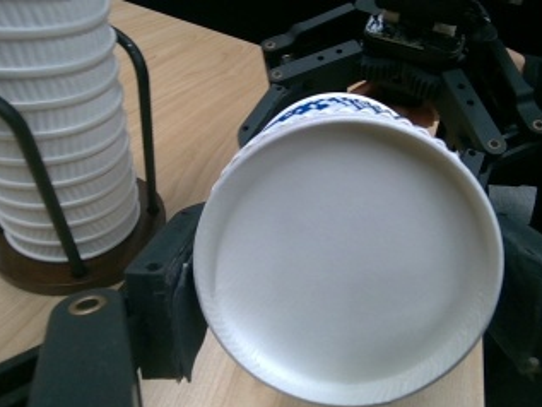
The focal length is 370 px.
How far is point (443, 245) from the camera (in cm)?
7.3
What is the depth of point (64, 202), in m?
0.194
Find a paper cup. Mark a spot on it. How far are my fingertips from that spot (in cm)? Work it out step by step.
Where the fingertips would meet: pixel (331, 229), depth ≈ 11.4 cm
Paper cup: pixel (347, 252), depth ≈ 7.4 cm
Ahead = object depth − fingertip depth = 7.4 − 11.4 = -4.0 cm
Right of the fingertips ≈ 0.0 cm
Down from the fingertips ≈ 0.2 cm
Distance = √(ahead² + right² + down²) = √((-4.0)² + 0.0² + 0.2²) = 4.0 cm
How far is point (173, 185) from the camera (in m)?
0.306
